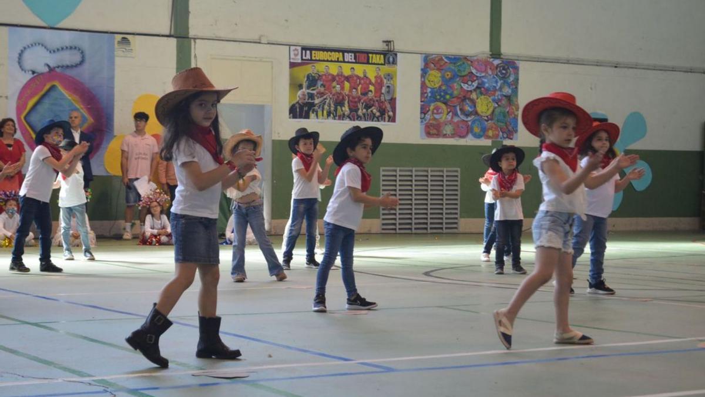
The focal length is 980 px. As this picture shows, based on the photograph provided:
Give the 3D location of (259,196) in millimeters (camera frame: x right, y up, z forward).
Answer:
(-1045, 27, 11062)

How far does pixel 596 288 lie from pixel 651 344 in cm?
325

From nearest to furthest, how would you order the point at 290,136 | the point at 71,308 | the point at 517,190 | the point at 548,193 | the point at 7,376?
the point at 7,376 < the point at 548,193 < the point at 71,308 < the point at 517,190 < the point at 290,136

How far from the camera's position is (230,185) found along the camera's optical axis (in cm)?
593

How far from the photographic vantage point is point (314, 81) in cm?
2061

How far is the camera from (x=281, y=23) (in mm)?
20281

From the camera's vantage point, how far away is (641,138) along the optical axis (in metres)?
24.1

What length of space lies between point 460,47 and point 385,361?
16.8 m

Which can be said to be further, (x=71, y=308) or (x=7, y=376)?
(x=71, y=308)

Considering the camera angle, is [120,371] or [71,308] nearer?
[120,371]

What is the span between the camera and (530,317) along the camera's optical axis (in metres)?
8.02

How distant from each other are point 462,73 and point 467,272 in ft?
34.1

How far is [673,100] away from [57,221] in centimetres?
1515

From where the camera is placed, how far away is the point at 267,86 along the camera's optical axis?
20172 millimetres

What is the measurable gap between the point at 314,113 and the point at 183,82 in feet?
48.1

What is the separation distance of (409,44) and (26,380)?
1711cm

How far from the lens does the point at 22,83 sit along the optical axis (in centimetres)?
1820

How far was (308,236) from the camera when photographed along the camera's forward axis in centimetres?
1302

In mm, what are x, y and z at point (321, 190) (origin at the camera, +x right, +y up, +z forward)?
(-668, 175, 20812)

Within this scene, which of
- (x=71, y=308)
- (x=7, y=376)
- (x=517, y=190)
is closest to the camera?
(x=7, y=376)

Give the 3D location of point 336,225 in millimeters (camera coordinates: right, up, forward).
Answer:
(-134, -233, 8438)

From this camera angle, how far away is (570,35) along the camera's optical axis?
909 inches
